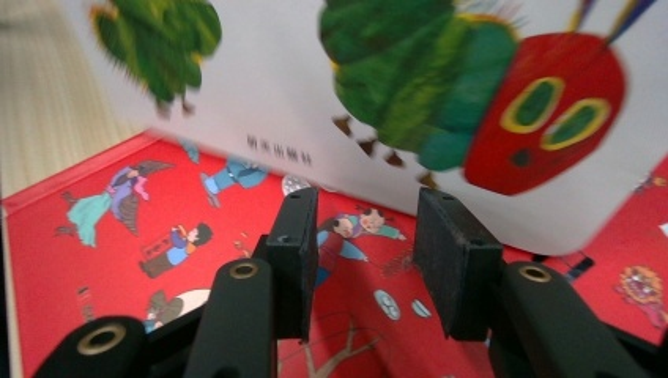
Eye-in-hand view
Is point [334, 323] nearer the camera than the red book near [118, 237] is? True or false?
true
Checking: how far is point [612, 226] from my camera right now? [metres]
about 0.11 metres
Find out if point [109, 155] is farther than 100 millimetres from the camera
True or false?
true
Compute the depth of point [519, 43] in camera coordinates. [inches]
about 3 inches
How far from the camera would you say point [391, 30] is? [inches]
about 3 inches
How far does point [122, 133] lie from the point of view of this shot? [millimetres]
about 159 millimetres
